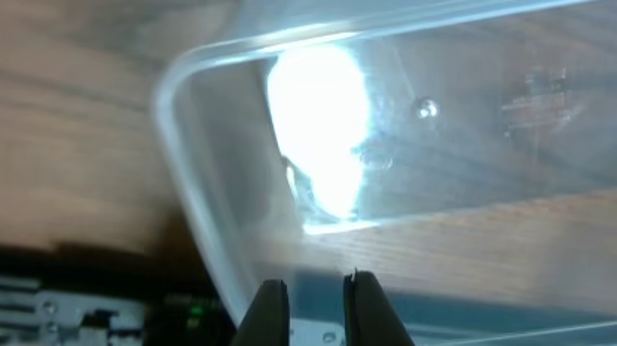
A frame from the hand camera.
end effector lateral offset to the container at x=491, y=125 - 8.7 cm right.
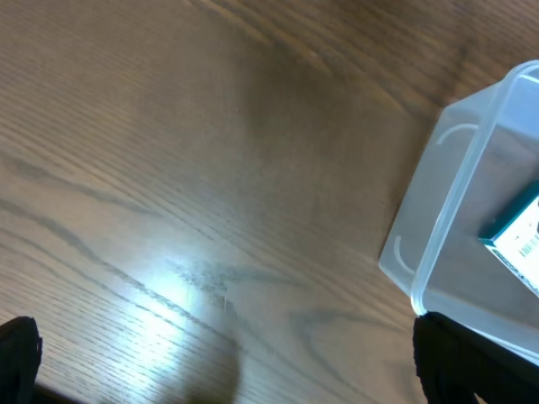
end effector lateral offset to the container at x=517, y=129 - 25.1 cm right.
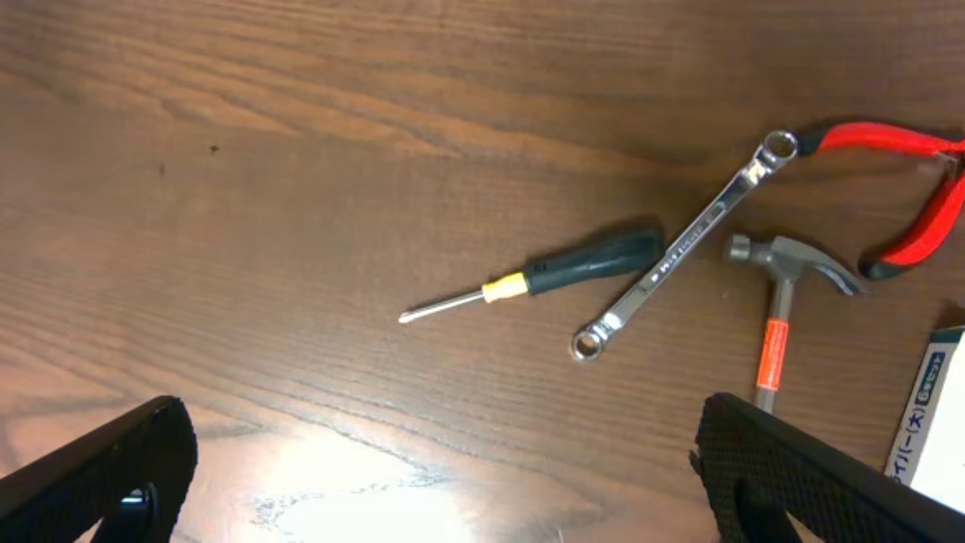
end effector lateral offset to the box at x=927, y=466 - 22.4 cm right.
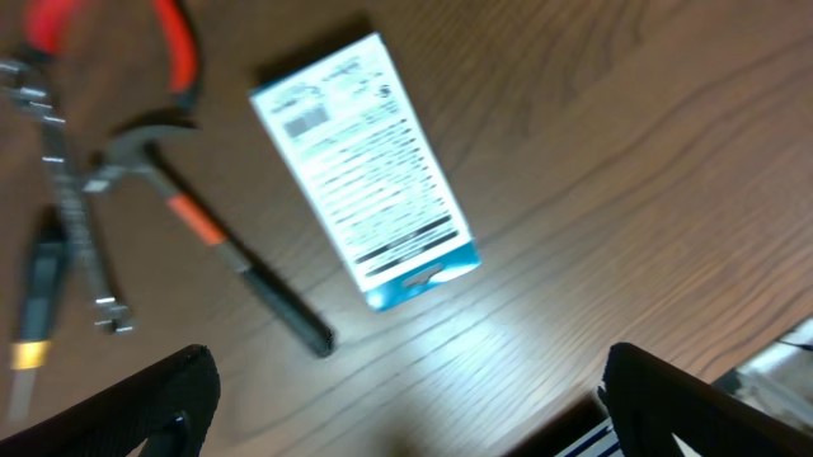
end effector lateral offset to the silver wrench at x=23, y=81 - 20.2 cm left.
